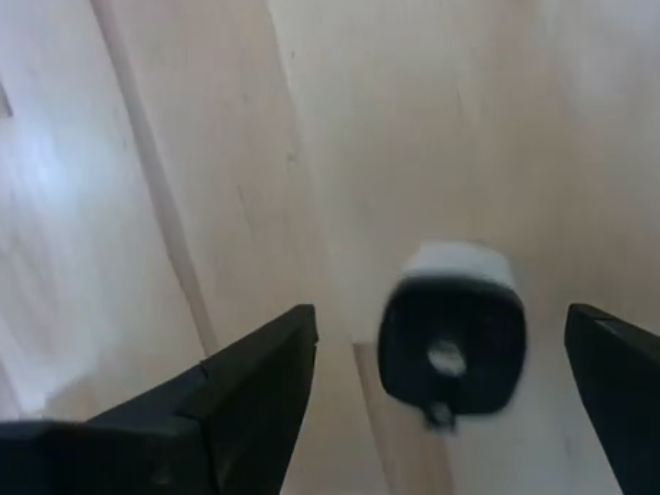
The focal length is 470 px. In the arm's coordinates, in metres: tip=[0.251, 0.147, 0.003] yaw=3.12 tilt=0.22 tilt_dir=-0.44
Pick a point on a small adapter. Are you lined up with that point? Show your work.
Small adapter: pixel (451, 343)
Where the gripper would land: (444, 322)
Gap right in the picture ≈ 0.003 m
Gap up in the picture ≈ 0.002 m
Picture right, in the arm's axes = (cos(yaw), sin(yaw)) = (cos(3.12), sin(3.12)) = (-1.000, 0.022)
Picture up, in the arm's axes = (-sin(yaw), cos(yaw)) = (-0.022, -1.000)
Move = gap right × picture right + gap up × picture up = 0.003 × (-1.000, 0.022) + 0.002 × (-0.022, -1.000) = (-0.003, -0.002) m
New position = tip + move = (0.251, 0.147) + (-0.003, -0.002) = (0.248, 0.145) m
Length of the move = √((-0.003)² + (-0.002)²) = 0.004 m
Lined up (within 0.02 m)? 0.004 < 0.02, so yes
